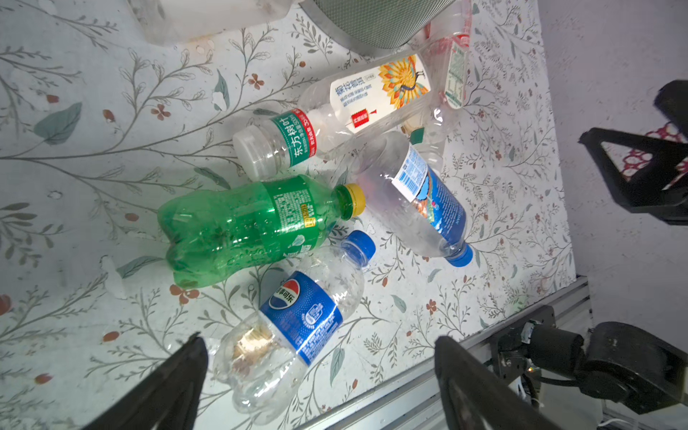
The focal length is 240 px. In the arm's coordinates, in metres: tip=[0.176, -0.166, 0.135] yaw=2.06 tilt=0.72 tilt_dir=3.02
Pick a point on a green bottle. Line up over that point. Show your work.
Green bottle: at (249, 226)
Where the gripper would land: (252, 290)
Offset right in the picture ≈ -0.015 m
Offset up in the picture ≈ 0.050 m
Picture right, in the arm's axes = (cos(yaw), sin(yaw)) = (cos(2.06), sin(2.06)) = (-0.470, 0.883)
Picture up, in the arm's axes = (-sin(yaw), cos(yaw)) = (-0.883, -0.470)
Move = offset right × picture right + offset up × picture up = -0.015 × (-0.470, 0.883) + 0.050 × (-0.883, -0.470) = (-0.037, -0.037) m
New position = tip + move = (0.176, -0.166) + (-0.037, -0.037) = (0.139, -0.203) m
Length of the move = √((-0.037)² + (-0.037)²) = 0.052 m
Lined up before moving (within 0.02 m)? 0.052 ≥ 0.02, so no
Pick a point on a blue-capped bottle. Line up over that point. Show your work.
Blue-capped bottle: at (268, 350)
Where the gripper would land: (252, 290)
Offset right in the picture ≈ 0.002 m
Offset up in the picture ≈ -0.028 m
Picture right, in the arm's axes = (cos(yaw), sin(yaw)) = (cos(2.06), sin(2.06)) = (-0.470, 0.883)
Picture up, in the arm's axes = (-sin(yaw), cos(yaw)) = (-0.883, -0.470)
Move = offset right × picture right + offset up × picture up = 0.002 × (-0.470, 0.883) + (-0.028) × (-0.883, -0.470) = (0.024, 0.015) m
New position = tip + move = (0.176, -0.166) + (0.024, 0.015) = (0.200, -0.151) m
Length of the move = √(0.024² + 0.015²) = 0.028 m
Lined up before moving (within 0.02 m)? 0.028 ≥ 0.02, so no
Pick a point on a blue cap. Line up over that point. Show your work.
Blue cap: at (357, 238)
Where the gripper would land: (252, 290)
Offset right in the picture ≈ 0.087 m
Offset up in the picture ≈ 0.043 m
Picture right, in the arm's axes = (cos(yaw), sin(yaw)) = (cos(2.06), sin(2.06)) = (-0.470, 0.883)
Picture up, in the arm's axes = (-sin(yaw), cos(yaw)) = (-0.883, -0.470)
Move = offset right × picture right + offset up × picture up = 0.087 × (-0.470, 0.883) + 0.043 × (-0.883, -0.470) = (-0.079, 0.057) m
New position = tip + move = (0.176, -0.166) + (-0.079, 0.057) = (0.097, -0.109) m
Length of the move = √((-0.079)² + 0.057²) = 0.097 m
Lined up before moving (within 0.02 m)? 0.097 ≥ 0.02, so no
